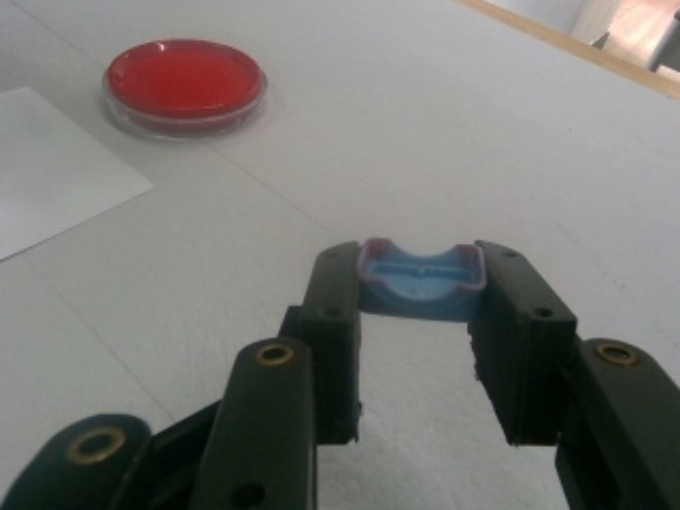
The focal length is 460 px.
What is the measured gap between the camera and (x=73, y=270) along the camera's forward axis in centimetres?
17.3

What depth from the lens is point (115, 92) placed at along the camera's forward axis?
22.8 centimetres

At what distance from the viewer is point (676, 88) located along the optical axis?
0.38 m

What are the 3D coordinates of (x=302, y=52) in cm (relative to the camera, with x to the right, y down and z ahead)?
(-2.4, -13.4, 30.7)

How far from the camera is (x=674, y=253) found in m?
0.21

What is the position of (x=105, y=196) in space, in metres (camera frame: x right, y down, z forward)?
(-0.097, -0.024, 0.199)

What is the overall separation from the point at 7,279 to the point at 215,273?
0.07 m

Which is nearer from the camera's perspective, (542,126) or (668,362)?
(668,362)

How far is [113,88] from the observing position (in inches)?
9.04

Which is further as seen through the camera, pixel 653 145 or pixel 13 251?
pixel 653 145

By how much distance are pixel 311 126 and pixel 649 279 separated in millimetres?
183

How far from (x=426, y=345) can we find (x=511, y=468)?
0.157 feet

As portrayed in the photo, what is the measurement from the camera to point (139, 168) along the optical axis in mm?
214

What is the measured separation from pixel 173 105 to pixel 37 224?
0.08 meters

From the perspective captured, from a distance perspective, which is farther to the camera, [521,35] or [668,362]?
[521,35]

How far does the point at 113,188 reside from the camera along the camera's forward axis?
0.20 metres

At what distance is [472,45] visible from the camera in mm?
344
